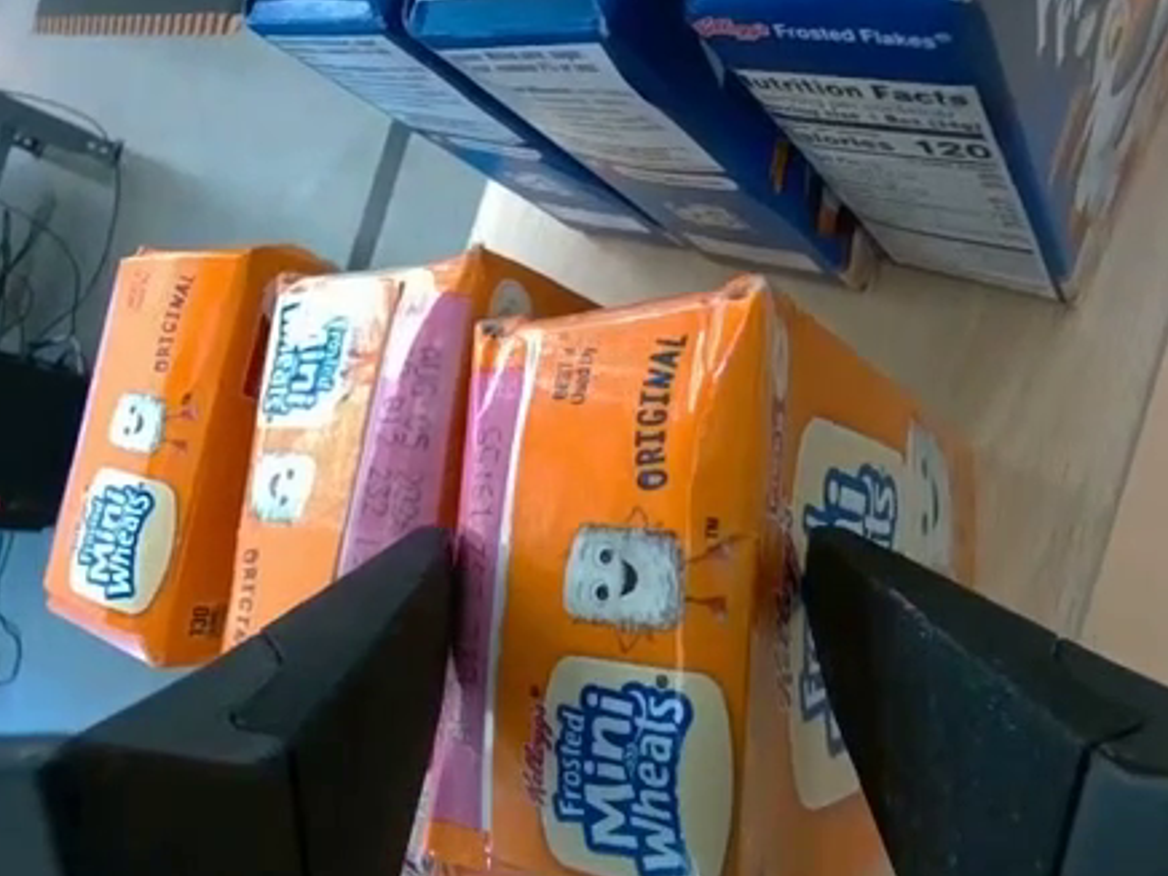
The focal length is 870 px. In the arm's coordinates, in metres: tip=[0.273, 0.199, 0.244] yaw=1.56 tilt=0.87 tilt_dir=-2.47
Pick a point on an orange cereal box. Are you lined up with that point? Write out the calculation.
Orange cereal box: at (362, 392)
Where the gripper would land if lowered vertically: (642, 568)
Error right in the picture: about -0.032 m
Error up in the picture: about 0.025 m
Picture right, in the arm's axes = (cos(yaw), sin(yaw)) = (cos(1.56), sin(1.56)) = (0.011, 1.000)
Picture up, in the arm's axes = (-sin(yaw), cos(yaw)) = (-1.000, 0.011)
Move = error right * picture right + error up * picture up = -0.032 * (0.011, 1.000) + 0.025 * (-1.000, 0.011) = (-0.025, -0.032) m
Goal = tip + move = (0.273, 0.199) + (-0.025, -0.032) = (0.248, 0.167) m
Distance to move = sqrt((-0.025)^2 + (-0.032)^2) = 0.041 m
Lined up (within 0.02 m)? 0.041 >= 0.02, so no
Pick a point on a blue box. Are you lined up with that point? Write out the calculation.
Blue box: at (946, 52)
Where the gripper would land if lowered vertically: (642, 568)
Error right in the picture: about 0.044 m
Error up in the picture: about 0.054 m
Picture right, in the arm's axes = (cos(yaw), sin(yaw)) = (cos(1.56), sin(1.56)) = (0.011, 1.000)
Picture up, in the arm's axes = (-sin(yaw), cos(yaw)) = (-1.000, 0.011)
Move = error right * picture right + error up * picture up = 0.044 * (0.011, 1.000) + 0.054 * (-1.000, 0.011) = (-0.054, 0.045) m
Goal = tip + move = (0.273, 0.199) + (-0.054, 0.045) = (0.219, 0.244) m
Distance to move = sqrt((-0.054)^2 + 0.045^2) = 0.070 m
Lined up (within 0.02 m)? 0.070 >= 0.02, so no
